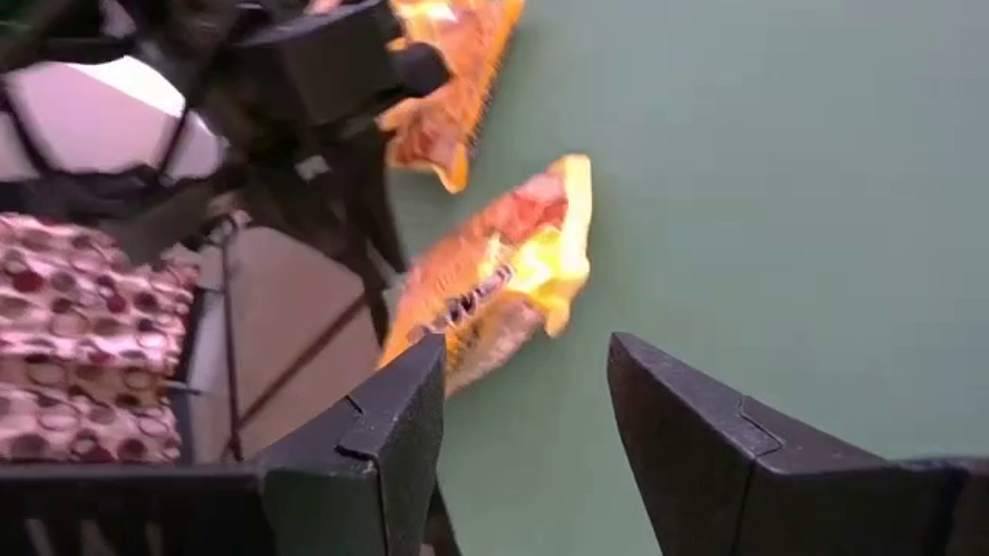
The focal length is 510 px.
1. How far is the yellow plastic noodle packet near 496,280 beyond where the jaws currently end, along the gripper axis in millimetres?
119 mm or so.
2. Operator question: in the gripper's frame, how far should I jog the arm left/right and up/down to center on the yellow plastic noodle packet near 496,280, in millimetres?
It's 8 mm left and 26 mm down.
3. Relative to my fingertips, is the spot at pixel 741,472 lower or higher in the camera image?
The spot at pixel 741,472 is lower in the camera image.
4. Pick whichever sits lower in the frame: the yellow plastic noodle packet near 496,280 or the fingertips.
The fingertips are lower in the frame.
